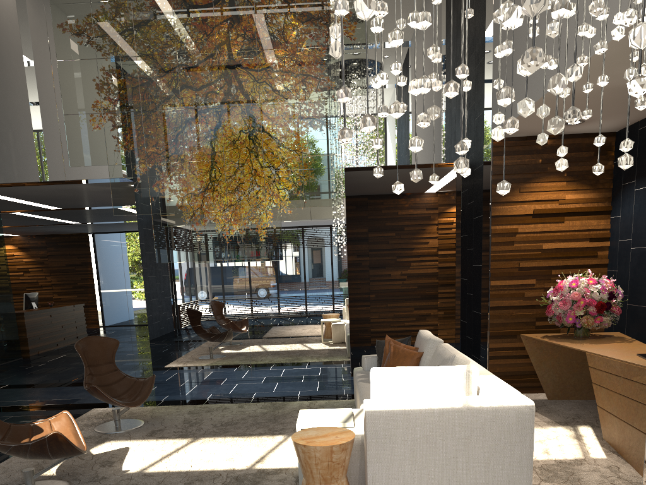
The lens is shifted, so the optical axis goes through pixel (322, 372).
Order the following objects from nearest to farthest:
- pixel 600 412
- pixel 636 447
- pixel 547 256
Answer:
pixel 636 447, pixel 600 412, pixel 547 256

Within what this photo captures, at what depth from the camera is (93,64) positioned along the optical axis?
240 inches

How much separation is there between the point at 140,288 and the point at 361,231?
8988 mm

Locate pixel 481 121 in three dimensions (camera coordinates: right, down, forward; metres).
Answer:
(1.78, -2.82, 6.11)

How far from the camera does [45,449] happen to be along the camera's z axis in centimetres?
366

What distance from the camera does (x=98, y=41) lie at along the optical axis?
606cm

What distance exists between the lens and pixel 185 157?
247 inches

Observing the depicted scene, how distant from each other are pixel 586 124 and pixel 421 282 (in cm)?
502

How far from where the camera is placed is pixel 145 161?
6298 mm

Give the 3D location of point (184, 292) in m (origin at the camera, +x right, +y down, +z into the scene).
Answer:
(-1.91, -1.11, 7.49)

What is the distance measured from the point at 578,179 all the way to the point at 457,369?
3.58 metres

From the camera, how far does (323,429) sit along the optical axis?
3.46m

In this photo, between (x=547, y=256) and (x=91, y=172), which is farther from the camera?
(x=91, y=172)

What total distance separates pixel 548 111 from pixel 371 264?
8399 millimetres

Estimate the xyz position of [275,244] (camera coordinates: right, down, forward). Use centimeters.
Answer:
(-64, -174, 735)

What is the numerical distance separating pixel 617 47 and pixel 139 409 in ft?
17.9

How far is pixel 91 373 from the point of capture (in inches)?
219

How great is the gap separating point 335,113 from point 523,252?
2626 millimetres

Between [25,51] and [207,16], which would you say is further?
[25,51]

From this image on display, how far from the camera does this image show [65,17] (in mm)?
6022

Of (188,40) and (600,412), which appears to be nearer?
(600,412)

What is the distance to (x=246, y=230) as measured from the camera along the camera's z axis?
6.43 m

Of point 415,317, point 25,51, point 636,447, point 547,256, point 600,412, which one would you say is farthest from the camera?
point 415,317
